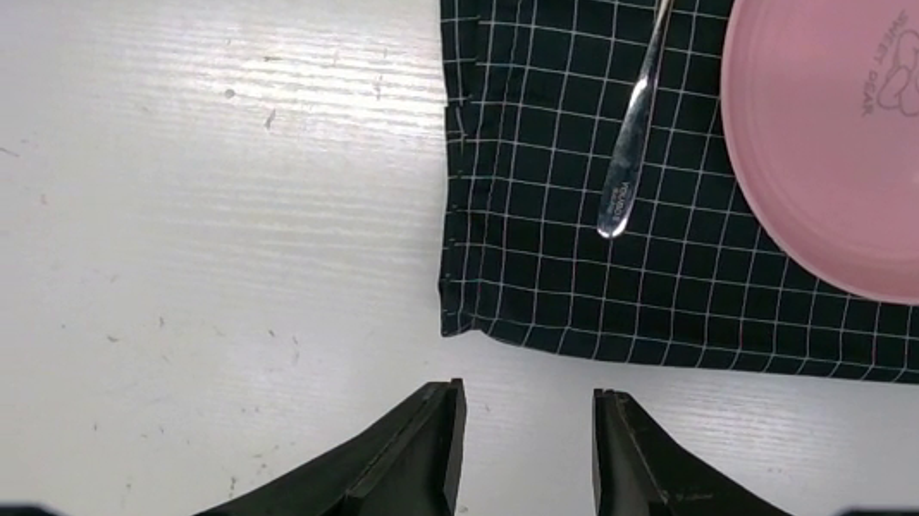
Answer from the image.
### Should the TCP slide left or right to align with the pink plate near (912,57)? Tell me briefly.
Looks like right.

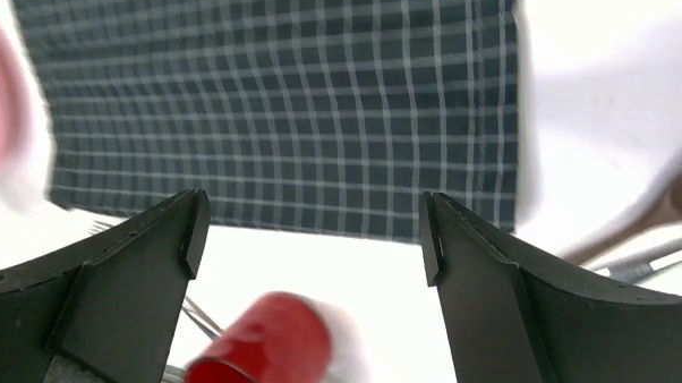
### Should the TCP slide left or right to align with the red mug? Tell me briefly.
Looks like left.

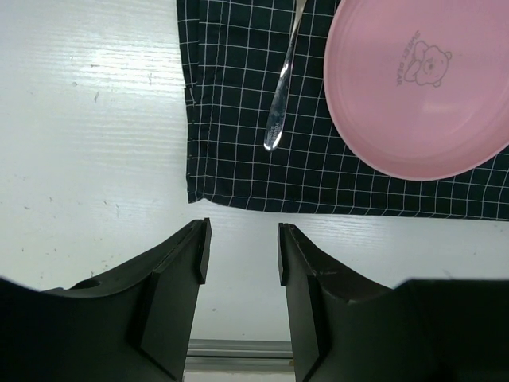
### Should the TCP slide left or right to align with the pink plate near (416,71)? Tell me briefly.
Looks like right.

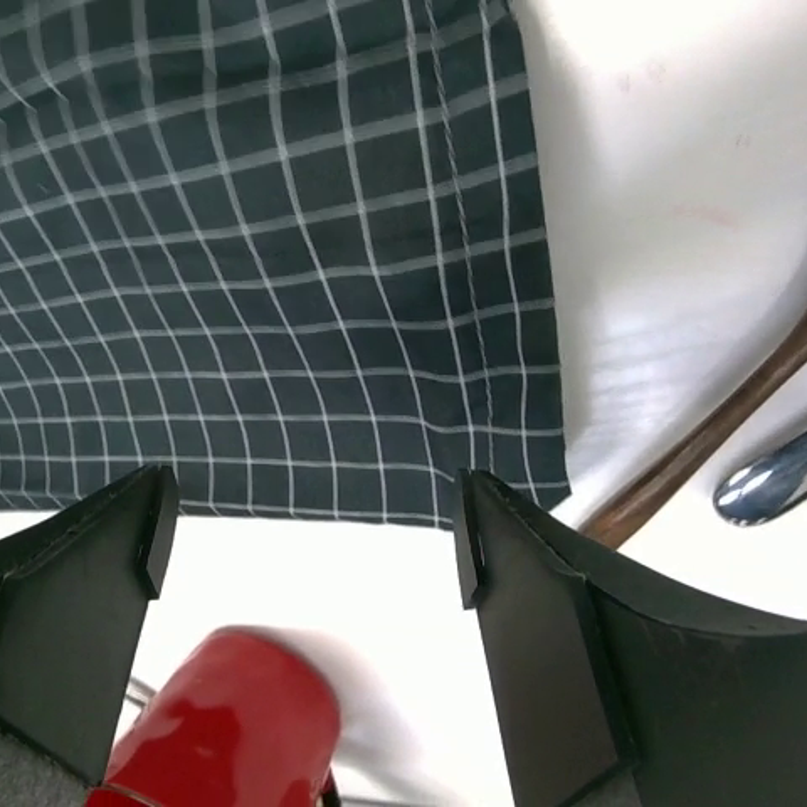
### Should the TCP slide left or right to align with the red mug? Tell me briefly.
Looks like left.

